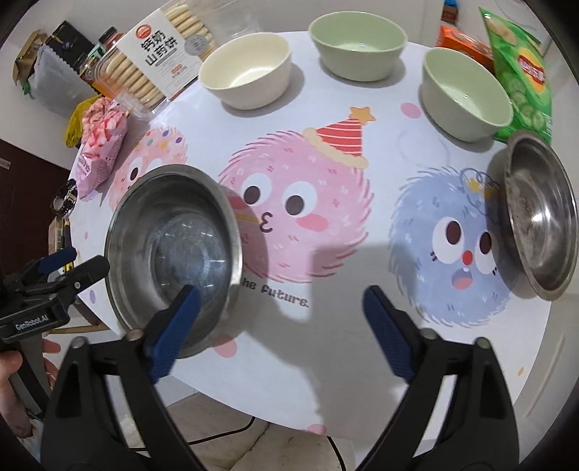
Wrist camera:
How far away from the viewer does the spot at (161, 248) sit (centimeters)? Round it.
Approximately 24 cm.
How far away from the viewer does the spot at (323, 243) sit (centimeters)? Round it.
Approximately 20 cm.
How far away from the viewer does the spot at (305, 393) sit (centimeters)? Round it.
Approximately 18 cm.
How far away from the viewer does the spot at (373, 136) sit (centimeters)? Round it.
Approximately 21 cm.
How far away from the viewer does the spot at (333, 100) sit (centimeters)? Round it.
Approximately 22 cm.
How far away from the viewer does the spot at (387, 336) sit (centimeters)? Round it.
Approximately 8 cm.
